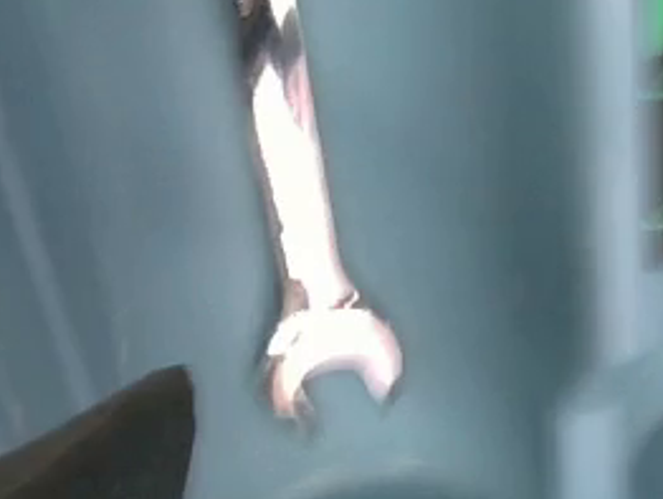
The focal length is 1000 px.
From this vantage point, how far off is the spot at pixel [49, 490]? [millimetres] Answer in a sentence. The spot at pixel [49, 490] sits about 108 mm away.
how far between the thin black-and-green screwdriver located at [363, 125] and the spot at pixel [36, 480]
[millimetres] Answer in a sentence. This image doesn't seem to have a thin black-and-green screwdriver in it.
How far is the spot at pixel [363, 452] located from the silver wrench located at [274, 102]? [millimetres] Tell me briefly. Approximately 107 mm.
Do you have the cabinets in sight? No
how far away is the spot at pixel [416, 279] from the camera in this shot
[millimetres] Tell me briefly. Approximately 266 mm.
